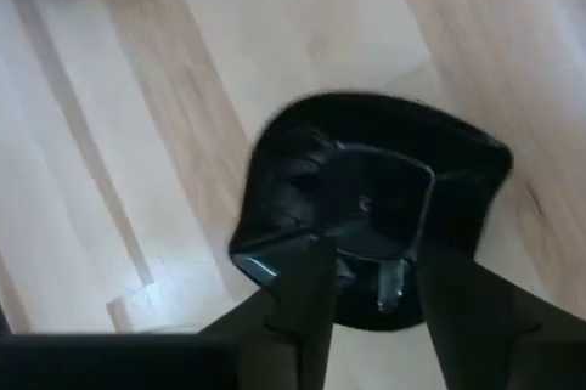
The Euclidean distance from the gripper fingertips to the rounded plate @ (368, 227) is 1 inch.
